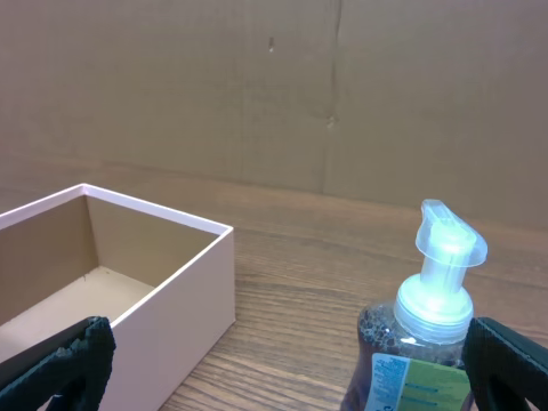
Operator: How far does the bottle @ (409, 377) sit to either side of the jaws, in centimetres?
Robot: The side offset from the fingertips to the bottle @ (409, 377) works out to 7.3cm to the right.
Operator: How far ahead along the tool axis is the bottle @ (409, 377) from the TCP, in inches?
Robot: The bottle @ (409, 377) lies ahead of the gripper tips, along the gripper axis, by 3.2in.
